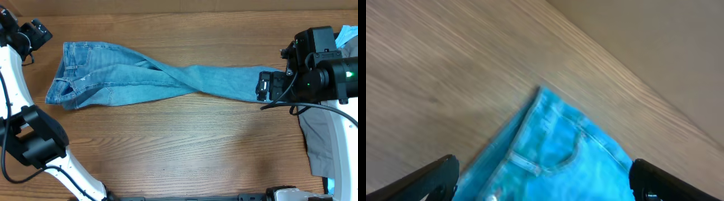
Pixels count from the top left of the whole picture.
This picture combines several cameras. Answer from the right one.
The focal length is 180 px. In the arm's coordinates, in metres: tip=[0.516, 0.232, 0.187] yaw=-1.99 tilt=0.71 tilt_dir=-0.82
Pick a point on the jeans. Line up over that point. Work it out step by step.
Jeans: pixel (556, 151)
Going straight down, the gripper lands at: (504, 145)
Offset right in the picture: about 0.080 m
Offset up in the picture: about -0.008 m
Picture right, in the arm's axes = (cos(yaw), sin(yaw)) = (cos(-1.99), sin(-1.99)) = (-0.407, -0.913)
Picture up, in the arm's axes = (-sin(yaw), cos(yaw)) = (0.913, -0.407)
Move = offset right * picture right + offset up * picture up = 0.080 * (-0.407, -0.913) + (-0.008) * (0.913, -0.407) = (-0.040, -0.070) m
New position = tip + move = (0.516, 0.232) + (-0.040, -0.070) = (0.476, 0.162) m
Distance to move = sqrt((-0.040)^2 + (-0.070)^2) = 0.081 m
Lined up before moving (within 0.02 m)? 0.081 >= 0.02, so no
